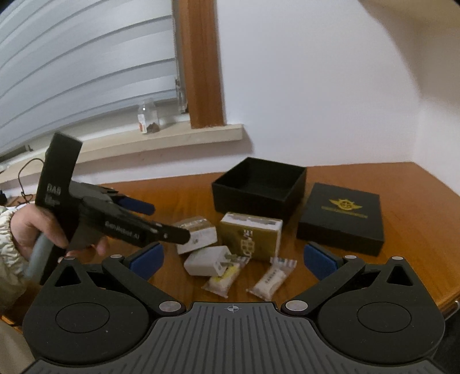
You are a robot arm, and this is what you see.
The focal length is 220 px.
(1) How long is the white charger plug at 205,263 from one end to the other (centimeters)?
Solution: It's 5.5 centimetres long.
